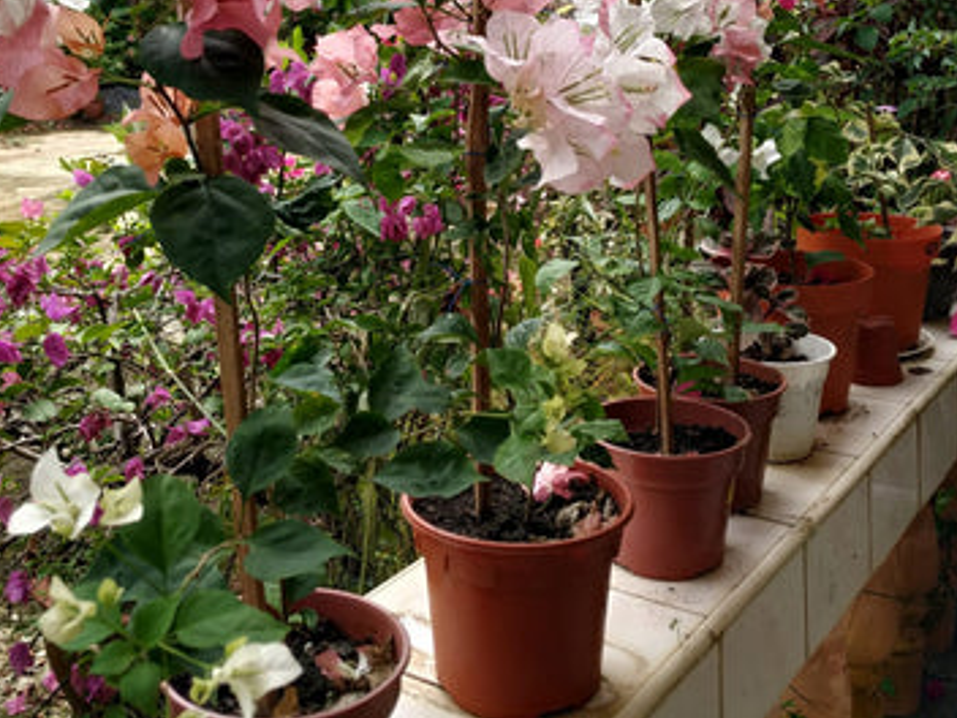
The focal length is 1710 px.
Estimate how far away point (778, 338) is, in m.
2.01
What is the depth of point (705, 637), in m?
1.57
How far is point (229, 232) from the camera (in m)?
0.99
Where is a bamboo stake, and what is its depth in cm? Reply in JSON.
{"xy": [199, 126], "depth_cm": 108.2}
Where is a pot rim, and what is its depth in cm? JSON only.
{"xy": [330, 711], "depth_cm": 113.9}
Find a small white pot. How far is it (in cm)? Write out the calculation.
Pixel: (800, 398)
Opposite edges: (784, 463), (816, 335)
Size in pixels = √((816 − 784)² + (463 − 335)²) = 132 px
Physical size ≈ 15.1 cm
Distance = focal length × physical size ÷ size in pixels = 1710 × 15.1 ÷ 132 = 195.6 cm
